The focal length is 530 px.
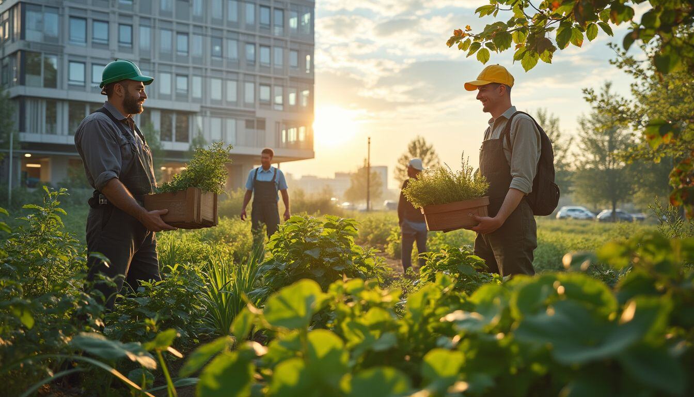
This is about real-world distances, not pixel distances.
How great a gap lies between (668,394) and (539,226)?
2657 cm

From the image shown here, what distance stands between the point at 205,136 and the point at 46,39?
41.2 ft

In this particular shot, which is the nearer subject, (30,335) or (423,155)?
(30,335)

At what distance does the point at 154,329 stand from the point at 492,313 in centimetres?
156

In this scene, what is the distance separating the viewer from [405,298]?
4375 millimetres

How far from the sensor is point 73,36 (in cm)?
3738

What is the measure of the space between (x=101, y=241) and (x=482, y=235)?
8.49ft

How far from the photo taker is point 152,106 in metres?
39.6

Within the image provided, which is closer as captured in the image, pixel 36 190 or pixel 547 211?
pixel 547 211

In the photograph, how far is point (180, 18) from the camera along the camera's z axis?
41.0 m

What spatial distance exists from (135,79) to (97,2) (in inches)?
1583

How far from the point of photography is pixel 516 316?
104 cm

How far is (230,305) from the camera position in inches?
171

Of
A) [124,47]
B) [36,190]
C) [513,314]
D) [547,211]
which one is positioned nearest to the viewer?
[513,314]

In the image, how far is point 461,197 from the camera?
11.4ft

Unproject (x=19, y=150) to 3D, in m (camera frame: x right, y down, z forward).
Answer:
(-21.12, -3.12, 34.09)

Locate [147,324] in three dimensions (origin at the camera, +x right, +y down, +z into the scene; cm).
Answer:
(-80, 50, 211)

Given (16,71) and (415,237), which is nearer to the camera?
(415,237)

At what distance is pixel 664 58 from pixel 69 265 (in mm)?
3526

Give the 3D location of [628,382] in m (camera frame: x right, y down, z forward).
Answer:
(0.44, 0.29, 0.83)

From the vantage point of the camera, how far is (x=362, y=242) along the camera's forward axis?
15898mm

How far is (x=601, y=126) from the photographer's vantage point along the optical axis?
10227 millimetres

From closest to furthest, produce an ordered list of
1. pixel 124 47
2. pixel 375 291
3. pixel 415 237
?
1. pixel 375 291
2. pixel 415 237
3. pixel 124 47
